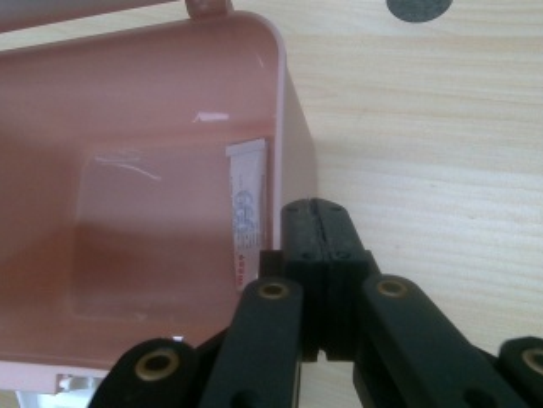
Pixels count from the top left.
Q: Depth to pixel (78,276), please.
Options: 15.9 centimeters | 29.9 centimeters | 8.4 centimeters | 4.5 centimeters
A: 29.9 centimeters
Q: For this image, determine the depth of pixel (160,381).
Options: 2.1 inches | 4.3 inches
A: 2.1 inches
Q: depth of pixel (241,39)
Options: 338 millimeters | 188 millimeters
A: 188 millimeters
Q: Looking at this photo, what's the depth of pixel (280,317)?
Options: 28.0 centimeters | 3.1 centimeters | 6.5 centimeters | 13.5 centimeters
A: 6.5 centimeters
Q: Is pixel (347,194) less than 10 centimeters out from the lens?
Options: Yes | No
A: No
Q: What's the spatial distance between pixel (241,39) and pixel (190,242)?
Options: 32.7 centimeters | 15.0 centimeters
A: 15.0 centimeters
